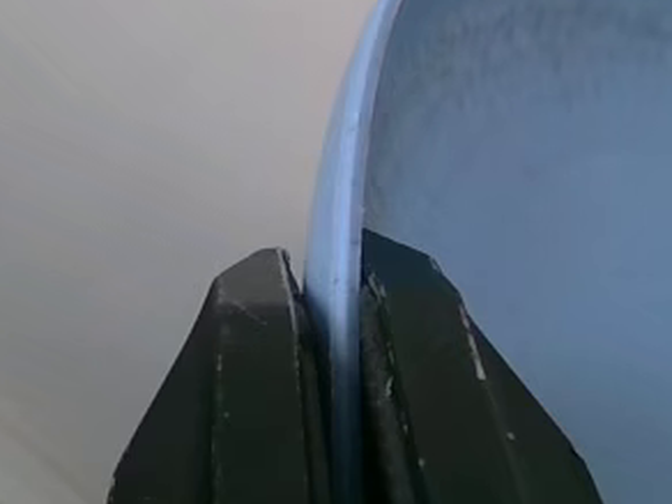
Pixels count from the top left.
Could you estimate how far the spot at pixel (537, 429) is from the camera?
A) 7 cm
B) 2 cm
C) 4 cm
A
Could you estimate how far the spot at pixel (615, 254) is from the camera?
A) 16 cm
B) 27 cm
A
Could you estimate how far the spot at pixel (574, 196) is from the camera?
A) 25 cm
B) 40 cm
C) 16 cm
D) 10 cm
C
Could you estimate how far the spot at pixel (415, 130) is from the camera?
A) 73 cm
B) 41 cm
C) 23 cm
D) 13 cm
D
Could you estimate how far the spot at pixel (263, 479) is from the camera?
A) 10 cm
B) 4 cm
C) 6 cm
C
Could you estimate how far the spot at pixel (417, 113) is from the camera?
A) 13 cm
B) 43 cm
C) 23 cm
A
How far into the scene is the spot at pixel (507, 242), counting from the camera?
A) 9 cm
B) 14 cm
B
